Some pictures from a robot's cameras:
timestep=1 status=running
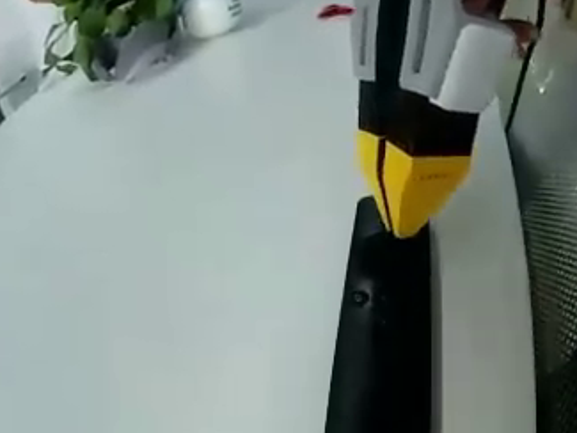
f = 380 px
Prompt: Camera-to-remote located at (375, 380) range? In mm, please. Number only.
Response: 127

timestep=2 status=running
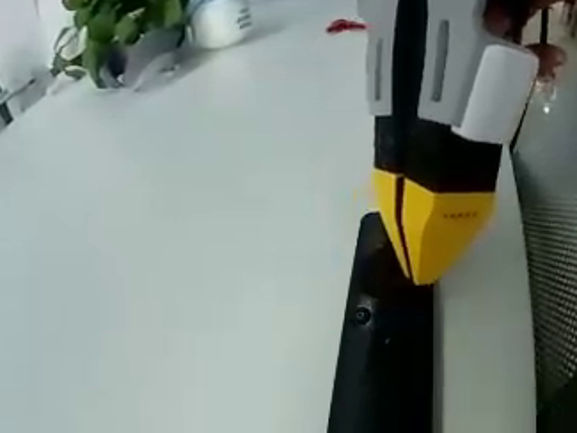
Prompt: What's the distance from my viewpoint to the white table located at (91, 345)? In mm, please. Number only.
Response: 184

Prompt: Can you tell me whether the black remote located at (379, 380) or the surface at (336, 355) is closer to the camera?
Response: black remote located at (379, 380)

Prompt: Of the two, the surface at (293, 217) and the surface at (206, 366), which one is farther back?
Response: surface at (293, 217)

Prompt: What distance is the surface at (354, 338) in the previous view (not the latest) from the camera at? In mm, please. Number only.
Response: 143

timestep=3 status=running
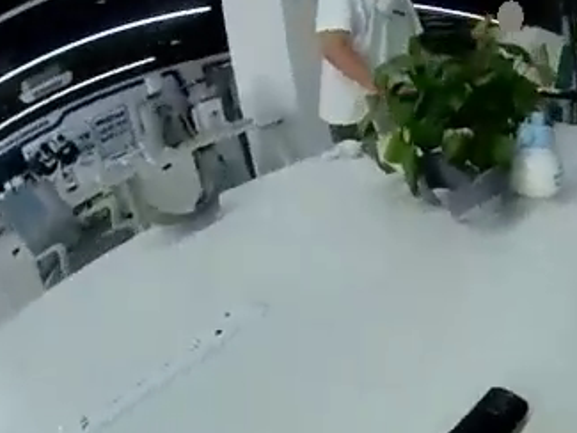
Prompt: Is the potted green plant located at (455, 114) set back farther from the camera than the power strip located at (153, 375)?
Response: yes

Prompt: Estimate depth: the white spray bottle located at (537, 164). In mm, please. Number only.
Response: 539

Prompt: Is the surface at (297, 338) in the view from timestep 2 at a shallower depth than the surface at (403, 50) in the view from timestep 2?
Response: no

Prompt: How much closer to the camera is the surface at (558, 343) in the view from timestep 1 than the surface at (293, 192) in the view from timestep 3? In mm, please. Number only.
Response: 734

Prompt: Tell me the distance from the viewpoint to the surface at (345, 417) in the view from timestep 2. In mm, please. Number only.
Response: 122

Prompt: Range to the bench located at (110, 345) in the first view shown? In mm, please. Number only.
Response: 180

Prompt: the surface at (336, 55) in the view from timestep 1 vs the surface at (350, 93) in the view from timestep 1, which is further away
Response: surface at (336, 55) in the view from timestep 1

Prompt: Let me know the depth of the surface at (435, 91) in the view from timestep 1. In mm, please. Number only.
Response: 103

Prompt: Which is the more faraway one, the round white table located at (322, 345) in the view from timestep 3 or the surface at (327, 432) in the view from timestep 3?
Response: round white table located at (322, 345) in the view from timestep 3

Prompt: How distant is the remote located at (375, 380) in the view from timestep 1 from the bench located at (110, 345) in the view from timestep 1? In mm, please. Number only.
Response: 142

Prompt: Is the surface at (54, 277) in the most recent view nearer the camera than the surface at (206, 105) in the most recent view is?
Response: yes

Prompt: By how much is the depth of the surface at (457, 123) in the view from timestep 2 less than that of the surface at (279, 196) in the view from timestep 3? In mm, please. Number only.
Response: 771

